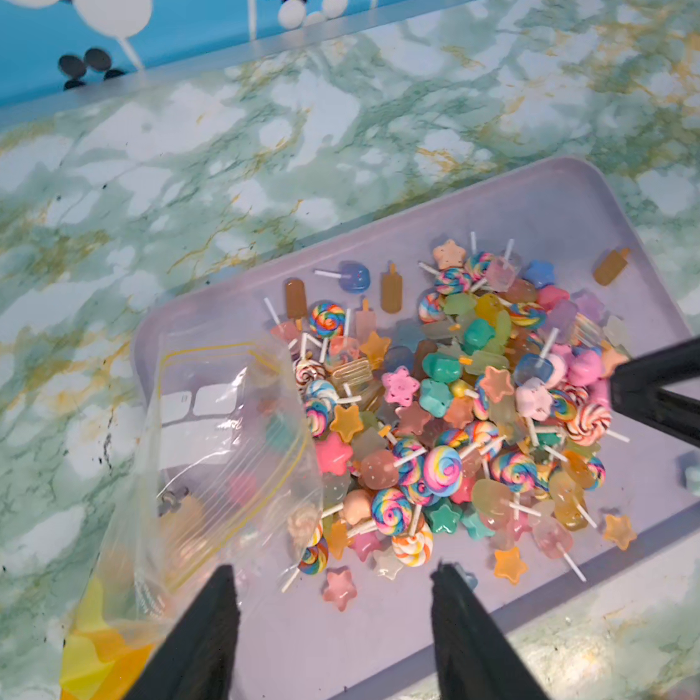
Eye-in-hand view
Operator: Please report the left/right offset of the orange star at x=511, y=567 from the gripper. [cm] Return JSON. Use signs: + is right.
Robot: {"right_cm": 12.1}
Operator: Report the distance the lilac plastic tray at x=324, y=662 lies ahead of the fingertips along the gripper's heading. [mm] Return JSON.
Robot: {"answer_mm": 89}
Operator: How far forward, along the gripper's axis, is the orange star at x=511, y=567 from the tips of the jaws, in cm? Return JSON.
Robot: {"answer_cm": 12.2}
